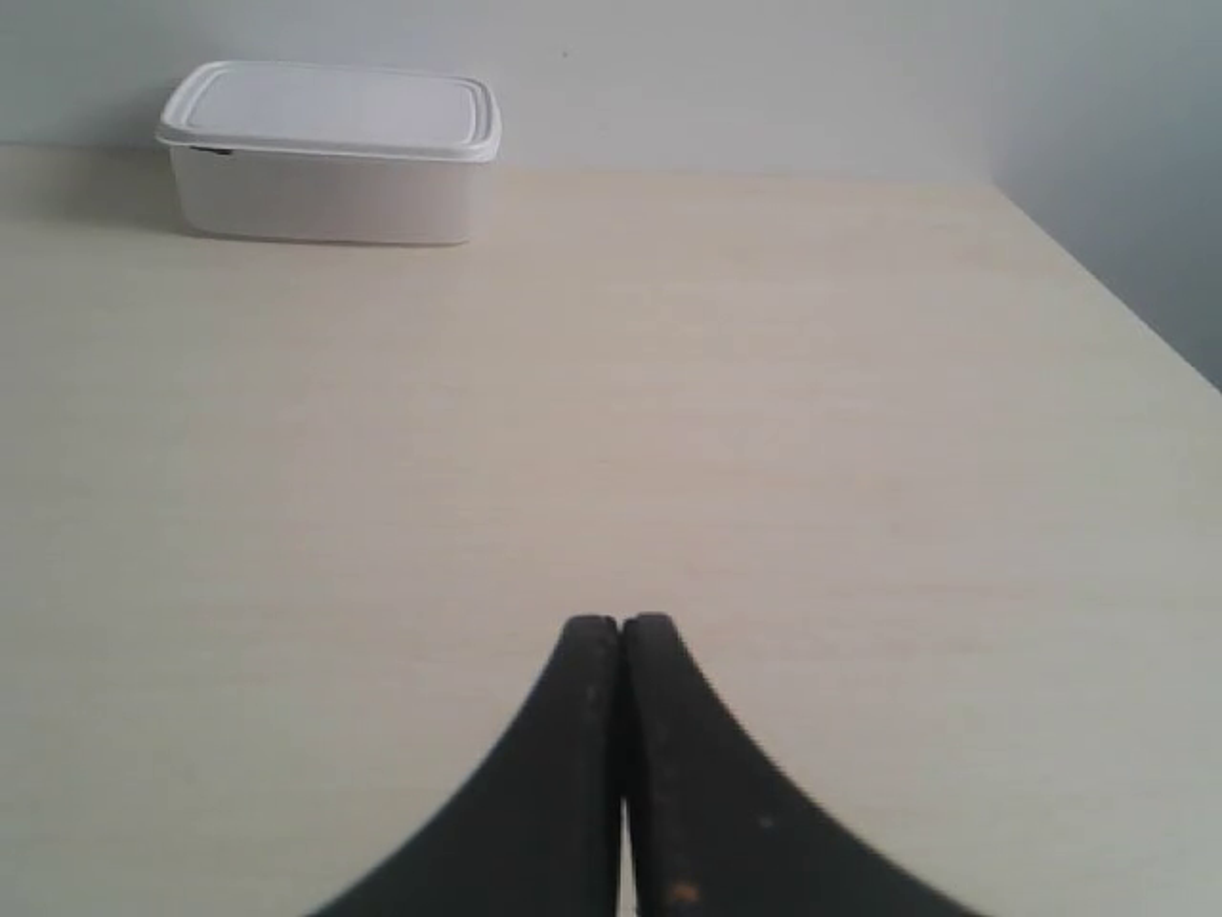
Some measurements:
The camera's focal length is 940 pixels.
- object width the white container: 17.2 cm.
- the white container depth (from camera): 51.4 cm.
